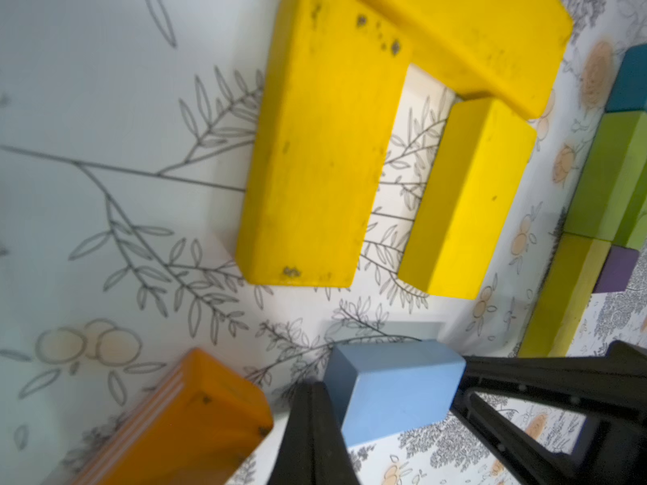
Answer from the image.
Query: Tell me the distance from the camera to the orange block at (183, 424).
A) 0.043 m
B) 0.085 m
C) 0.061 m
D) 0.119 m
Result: C) 0.061 m
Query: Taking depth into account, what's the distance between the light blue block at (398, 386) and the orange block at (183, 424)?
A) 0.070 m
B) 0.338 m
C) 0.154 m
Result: A) 0.070 m
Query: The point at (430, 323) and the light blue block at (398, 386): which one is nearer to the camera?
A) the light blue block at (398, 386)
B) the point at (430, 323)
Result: A) the light blue block at (398, 386)
